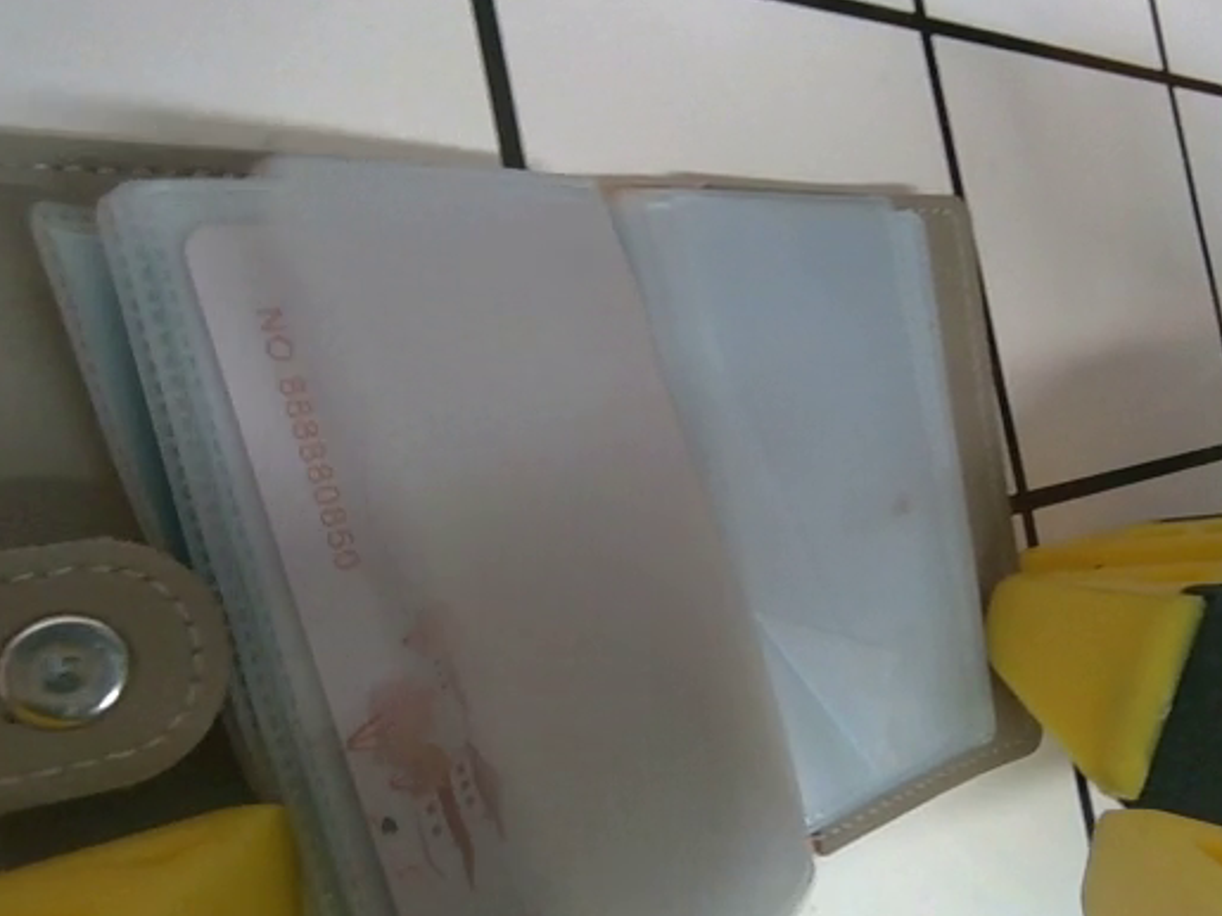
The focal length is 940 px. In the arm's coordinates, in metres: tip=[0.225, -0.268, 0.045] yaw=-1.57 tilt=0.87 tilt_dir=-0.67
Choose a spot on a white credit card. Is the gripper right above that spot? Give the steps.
White credit card: pixel (359, 625)
Spot straight below the gripper: (606, 831)
Gap right in the picture: about -0.030 m
Gap up in the picture: about 0.022 m
Picture right, in the arm's axes = (cos(yaw), sin(yaw)) = (cos(-1.57), sin(-1.57)) = (0.001, -1.000)
Picture up, in the arm's axes = (-sin(yaw), cos(yaw)) = (1.000, 0.001)
Move = gap right * picture right + gap up * picture up = -0.030 * (0.001, -1.000) + 0.022 * (1.000, 0.001) = (0.022, 0.030) m
New position = tip + move = (0.225, -0.268) + (0.022, 0.030) = (0.247, -0.238) m
Length of the move = sqrt(0.022^2 + 0.030^2) = 0.037 m
Lined up (within 0.02 m)? 0.037 >= 0.02, so no
